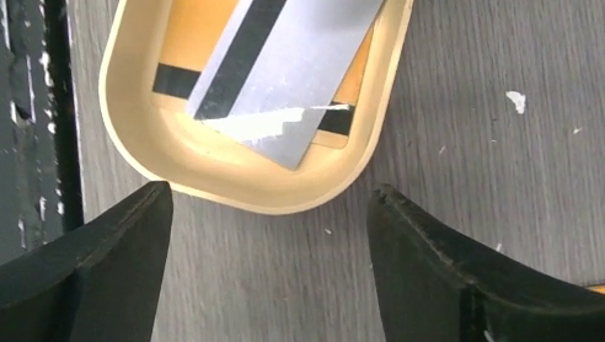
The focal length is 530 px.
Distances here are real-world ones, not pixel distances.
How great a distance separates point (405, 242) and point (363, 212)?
118 mm

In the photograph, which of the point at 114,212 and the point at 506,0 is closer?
the point at 114,212

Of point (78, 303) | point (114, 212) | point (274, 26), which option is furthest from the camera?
point (274, 26)

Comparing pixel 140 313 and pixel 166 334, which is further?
pixel 166 334

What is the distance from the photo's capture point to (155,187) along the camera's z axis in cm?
14.0

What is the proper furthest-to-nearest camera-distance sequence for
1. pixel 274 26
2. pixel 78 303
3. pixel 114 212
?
pixel 274 26 → pixel 114 212 → pixel 78 303

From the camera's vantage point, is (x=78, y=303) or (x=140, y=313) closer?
(x=78, y=303)

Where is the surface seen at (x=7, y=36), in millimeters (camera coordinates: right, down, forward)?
(-133, -61, 230)

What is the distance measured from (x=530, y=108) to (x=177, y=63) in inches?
5.89

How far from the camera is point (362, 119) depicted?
219mm

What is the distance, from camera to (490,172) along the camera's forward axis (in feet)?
0.747

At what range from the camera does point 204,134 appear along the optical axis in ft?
0.732

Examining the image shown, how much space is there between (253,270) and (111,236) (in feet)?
0.444

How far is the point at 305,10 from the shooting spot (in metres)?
0.218

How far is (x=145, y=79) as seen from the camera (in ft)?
0.716

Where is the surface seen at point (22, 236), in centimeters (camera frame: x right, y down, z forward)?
(-12.6, 3.0, 23.5)

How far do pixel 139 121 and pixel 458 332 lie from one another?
163 millimetres

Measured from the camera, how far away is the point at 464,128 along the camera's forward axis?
8.93 inches

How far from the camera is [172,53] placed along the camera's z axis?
221 mm

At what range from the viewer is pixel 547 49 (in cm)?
22.4

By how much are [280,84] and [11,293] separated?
0.527ft

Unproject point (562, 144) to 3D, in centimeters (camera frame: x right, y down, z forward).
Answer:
(10.8, -1.1, 22.6)

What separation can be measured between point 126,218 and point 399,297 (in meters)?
0.061
